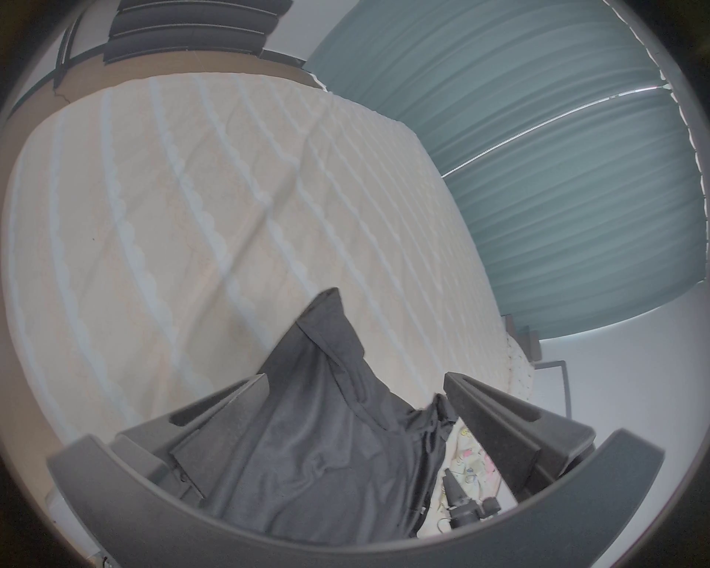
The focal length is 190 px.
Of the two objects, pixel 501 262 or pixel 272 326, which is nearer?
pixel 272 326

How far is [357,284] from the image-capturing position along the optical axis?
0.277 meters

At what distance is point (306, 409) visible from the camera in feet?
0.568

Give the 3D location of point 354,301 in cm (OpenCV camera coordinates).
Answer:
(0.1, 2.5, 26.6)

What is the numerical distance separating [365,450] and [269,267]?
257mm

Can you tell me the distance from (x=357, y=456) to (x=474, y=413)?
213mm

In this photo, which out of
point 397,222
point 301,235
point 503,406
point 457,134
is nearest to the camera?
point 503,406

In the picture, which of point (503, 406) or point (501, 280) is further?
point (501, 280)

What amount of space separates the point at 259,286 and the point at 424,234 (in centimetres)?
44.4

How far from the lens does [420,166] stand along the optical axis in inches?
27.65

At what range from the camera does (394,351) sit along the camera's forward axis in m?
0.295

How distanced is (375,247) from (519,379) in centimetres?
133.7

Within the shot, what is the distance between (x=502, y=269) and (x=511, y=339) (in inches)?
21.35

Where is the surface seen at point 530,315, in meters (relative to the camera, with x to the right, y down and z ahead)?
(1.576, 0.290, 1.323)

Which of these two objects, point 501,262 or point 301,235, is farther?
point 501,262

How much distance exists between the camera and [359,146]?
40.7 cm

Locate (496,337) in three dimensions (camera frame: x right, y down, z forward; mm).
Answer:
(798, 299, 899)

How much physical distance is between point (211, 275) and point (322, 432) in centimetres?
19.7

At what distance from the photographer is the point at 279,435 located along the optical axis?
0.483ft

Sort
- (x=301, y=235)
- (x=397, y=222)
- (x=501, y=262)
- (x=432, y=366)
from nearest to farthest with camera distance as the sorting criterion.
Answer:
(x=301, y=235), (x=432, y=366), (x=397, y=222), (x=501, y=262)

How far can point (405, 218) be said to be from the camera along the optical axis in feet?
1.449

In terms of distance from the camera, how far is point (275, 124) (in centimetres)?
24.6

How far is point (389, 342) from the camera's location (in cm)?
29.3
